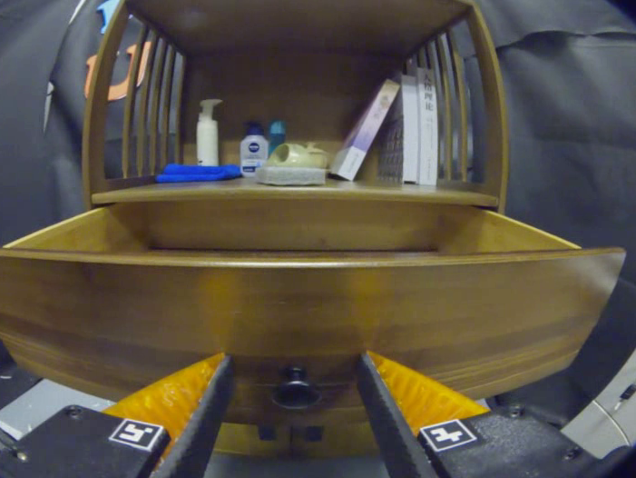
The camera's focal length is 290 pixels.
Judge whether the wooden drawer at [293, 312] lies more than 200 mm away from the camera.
No.
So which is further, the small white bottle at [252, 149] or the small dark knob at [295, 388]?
It would be the small white bottle.
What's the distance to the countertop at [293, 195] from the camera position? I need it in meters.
I'd say 0.317 m.
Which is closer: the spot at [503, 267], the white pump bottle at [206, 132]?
The spot at [503, 267].
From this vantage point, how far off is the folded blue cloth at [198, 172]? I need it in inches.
Close to 19.7 in.
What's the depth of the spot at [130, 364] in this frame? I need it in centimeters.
Somewhere near 13.8 cm.
